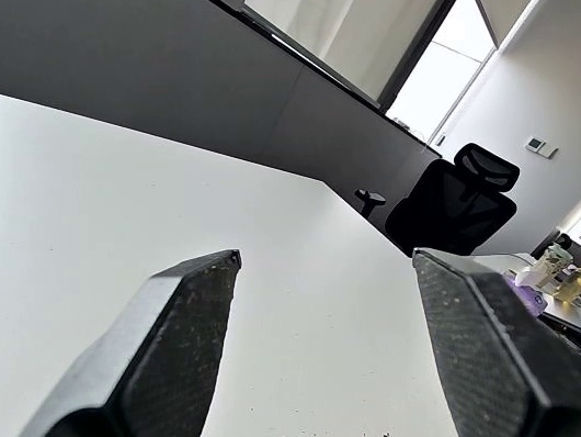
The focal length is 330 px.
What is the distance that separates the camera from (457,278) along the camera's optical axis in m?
0.069

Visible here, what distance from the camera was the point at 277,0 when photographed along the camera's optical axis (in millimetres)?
1224

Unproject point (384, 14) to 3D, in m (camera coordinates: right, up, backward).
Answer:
(0.424, 0.911, -1.523)

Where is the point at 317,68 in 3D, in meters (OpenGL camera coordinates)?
(0.106, 0.570, -1.303)

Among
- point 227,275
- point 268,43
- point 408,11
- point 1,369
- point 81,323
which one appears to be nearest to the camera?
point 227,275

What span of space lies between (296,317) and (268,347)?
2.09 inches

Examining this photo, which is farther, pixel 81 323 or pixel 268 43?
pixel 268 43

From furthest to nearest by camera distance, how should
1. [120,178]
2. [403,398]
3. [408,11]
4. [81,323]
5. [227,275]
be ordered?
[408,11] → [120,178] → [403,398] → [81,323] → [227,275]

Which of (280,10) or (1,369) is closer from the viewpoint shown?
(1,369)

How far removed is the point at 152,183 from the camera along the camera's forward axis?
1.243 ft

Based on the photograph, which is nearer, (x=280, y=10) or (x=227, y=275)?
(x=227, y=275)

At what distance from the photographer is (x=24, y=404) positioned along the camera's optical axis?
151mm

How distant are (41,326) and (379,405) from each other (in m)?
0.230

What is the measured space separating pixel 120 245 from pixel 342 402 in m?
0.208

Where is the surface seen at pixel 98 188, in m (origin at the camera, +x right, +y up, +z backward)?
(-0.175, 0.027, -0.323)

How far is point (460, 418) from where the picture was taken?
66mm

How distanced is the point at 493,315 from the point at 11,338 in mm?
215

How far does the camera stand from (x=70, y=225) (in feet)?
0.869

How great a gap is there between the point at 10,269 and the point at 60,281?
0.084 ft

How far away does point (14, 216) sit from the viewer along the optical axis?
247mm

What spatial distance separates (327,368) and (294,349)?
0.101 ft

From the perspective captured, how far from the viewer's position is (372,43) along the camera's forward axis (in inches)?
61.86

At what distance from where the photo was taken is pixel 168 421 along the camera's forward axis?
0.203 feet
